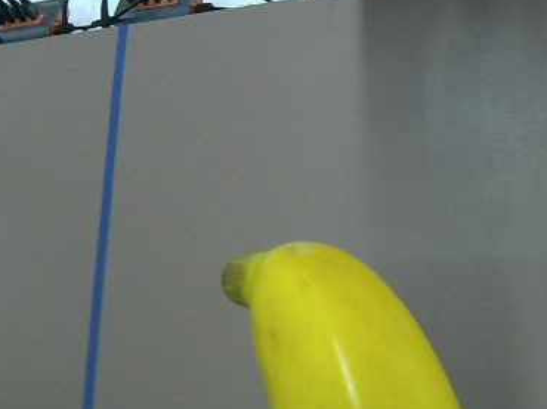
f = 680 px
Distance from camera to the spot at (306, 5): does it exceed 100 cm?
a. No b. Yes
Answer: a
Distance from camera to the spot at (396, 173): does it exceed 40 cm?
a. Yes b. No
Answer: a
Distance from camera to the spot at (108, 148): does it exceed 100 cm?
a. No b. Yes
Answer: a
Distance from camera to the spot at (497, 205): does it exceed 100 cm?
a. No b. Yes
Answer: a
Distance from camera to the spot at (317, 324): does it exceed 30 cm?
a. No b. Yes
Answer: a
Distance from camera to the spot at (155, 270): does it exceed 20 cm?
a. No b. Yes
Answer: b
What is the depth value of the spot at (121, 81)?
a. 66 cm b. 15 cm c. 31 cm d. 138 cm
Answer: a
